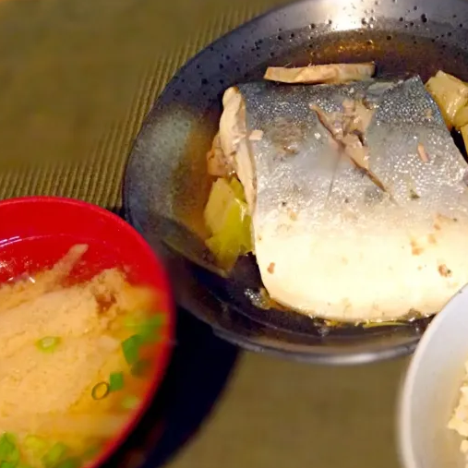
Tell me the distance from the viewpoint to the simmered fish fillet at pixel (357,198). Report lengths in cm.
35.5cm
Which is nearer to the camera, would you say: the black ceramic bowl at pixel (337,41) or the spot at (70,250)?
the spot at (70,250)
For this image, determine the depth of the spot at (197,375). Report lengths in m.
0.331m
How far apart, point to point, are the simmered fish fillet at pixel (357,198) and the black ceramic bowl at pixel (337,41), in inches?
3.5in
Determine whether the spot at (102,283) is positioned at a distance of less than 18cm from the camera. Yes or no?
no
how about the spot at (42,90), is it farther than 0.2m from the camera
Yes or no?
yes
